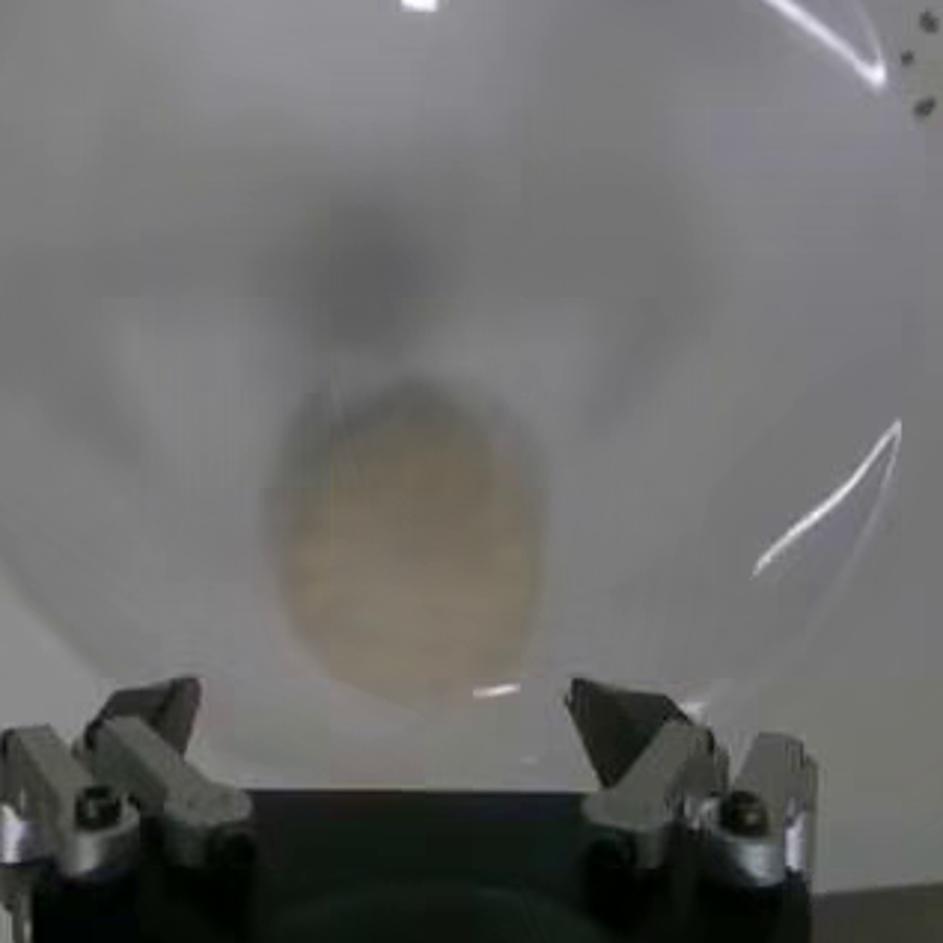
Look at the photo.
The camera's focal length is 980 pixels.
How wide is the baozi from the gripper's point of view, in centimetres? Looks like 8.6 cm.
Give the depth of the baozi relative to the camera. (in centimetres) Maybe 31.4 cm.
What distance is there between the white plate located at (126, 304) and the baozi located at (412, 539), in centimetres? Around 11.6 cm, point to point.
